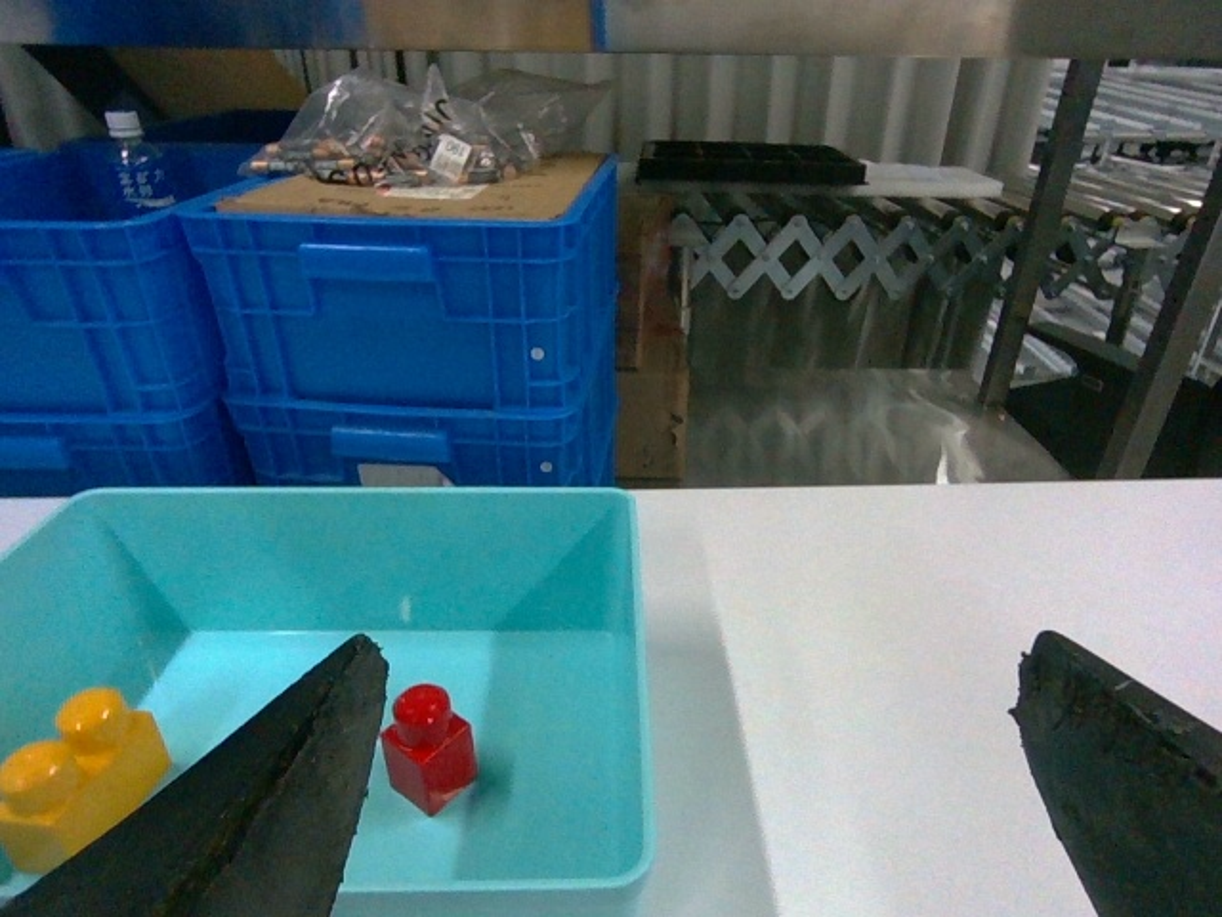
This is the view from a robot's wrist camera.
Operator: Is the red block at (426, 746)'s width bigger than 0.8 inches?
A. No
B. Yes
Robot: B.
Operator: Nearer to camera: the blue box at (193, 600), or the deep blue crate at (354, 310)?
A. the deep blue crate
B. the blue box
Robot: B.
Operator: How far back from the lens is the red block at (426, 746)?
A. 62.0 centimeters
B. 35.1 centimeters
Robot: B.
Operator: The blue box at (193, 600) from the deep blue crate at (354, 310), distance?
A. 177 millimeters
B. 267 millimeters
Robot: B.
